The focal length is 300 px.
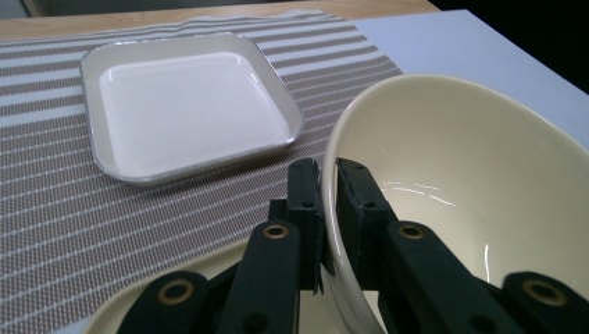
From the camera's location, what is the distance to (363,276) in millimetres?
74

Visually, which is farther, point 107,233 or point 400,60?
point 400,60

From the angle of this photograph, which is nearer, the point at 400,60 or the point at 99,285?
the point at 99,285

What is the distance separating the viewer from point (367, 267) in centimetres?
7.3

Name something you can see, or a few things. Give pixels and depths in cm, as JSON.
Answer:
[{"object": "bowl", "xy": [471, 181], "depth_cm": 13.0}, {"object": "dish", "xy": [188, 105], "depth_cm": 25.5}]

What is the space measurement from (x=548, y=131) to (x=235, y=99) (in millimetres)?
223

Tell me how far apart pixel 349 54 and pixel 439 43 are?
0.494ft

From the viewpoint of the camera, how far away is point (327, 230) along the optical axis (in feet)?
0.25

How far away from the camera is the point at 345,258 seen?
72 millimetres

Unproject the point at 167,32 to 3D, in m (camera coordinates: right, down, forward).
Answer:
(-0.137, -0.143, 0.320)

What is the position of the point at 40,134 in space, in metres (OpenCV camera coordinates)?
(-0.182, -0.023, 0.213)

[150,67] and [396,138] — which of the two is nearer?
[396,138]

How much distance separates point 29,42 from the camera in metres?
0.28

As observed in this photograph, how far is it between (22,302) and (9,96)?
6.43 inches

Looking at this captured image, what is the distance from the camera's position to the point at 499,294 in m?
0.06

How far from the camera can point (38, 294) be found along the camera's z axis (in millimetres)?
156

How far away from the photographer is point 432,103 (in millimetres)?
115

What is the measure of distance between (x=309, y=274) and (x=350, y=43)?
0.34 metres
